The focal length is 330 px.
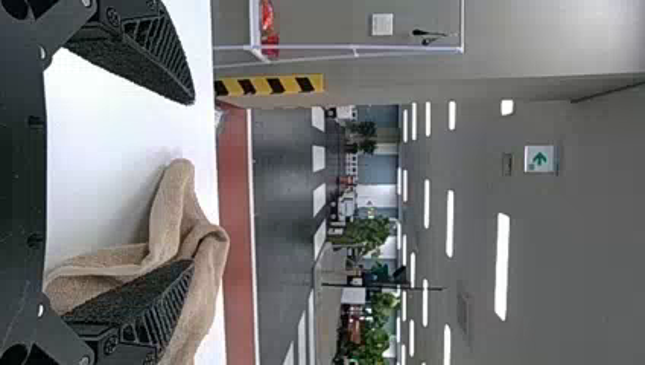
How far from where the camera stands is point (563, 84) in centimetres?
201.7

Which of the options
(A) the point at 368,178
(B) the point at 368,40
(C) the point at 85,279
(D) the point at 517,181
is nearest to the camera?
(C) the point at 85,279

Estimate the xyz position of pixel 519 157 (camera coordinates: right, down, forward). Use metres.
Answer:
(2.103, -0.253, 3.496)

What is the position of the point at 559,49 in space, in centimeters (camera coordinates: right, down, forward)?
(132.2, -73.7, 182.3)

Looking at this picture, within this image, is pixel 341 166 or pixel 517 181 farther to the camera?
pixel 341 166

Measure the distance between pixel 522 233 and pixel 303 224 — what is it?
130.72 inches

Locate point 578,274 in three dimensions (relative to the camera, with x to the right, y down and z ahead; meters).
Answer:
(1.973, 0.721, 2.511)

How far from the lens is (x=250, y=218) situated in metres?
3.10

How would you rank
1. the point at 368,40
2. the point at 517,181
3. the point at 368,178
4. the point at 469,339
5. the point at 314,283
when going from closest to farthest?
the point at 368,40 < the point at 517,181 < the point at 469,339 < the point at 314,283 < the point at 368,178

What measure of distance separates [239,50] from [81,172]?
1.93 meters

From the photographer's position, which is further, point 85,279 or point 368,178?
point 368,178

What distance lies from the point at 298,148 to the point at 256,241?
7.819 ft

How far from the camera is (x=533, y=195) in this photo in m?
3.21

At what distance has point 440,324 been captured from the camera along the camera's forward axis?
6.87 m

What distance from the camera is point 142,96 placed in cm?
38.4

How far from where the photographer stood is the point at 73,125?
29.4 cm

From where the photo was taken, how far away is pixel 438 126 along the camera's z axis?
7.27m

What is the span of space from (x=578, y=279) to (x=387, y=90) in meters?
2.09

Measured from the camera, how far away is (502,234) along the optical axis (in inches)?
152.08

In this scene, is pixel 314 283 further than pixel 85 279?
Yes

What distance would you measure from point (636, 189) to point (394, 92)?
1.58 meters

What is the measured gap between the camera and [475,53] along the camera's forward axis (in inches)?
74.21

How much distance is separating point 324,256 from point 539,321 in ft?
16.76
